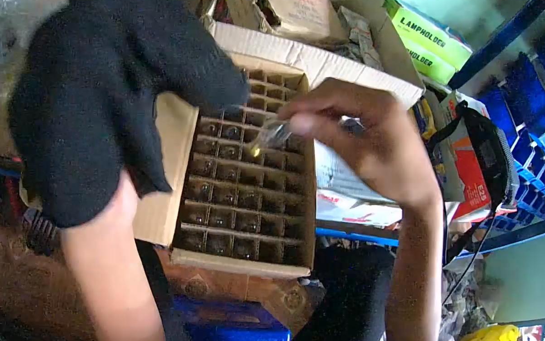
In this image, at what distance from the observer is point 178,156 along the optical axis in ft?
0.852

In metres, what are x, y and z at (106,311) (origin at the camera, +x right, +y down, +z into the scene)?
(-0.122, 0.106, 0.163)

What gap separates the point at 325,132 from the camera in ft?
0.691

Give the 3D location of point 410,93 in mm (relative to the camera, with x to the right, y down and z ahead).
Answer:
(221, -123, 392)

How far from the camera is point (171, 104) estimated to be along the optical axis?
0.887ft

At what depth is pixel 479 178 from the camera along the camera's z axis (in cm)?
43.9

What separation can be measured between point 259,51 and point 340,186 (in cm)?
20.4

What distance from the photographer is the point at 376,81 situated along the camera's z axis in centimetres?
37.7

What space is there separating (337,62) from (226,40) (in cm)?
15.2

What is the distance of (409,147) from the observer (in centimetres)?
19.9

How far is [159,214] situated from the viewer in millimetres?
226

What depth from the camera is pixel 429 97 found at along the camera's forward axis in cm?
54.9

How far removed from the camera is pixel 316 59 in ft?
1.168

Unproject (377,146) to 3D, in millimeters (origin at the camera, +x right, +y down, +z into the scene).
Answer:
(79, -18, 200)
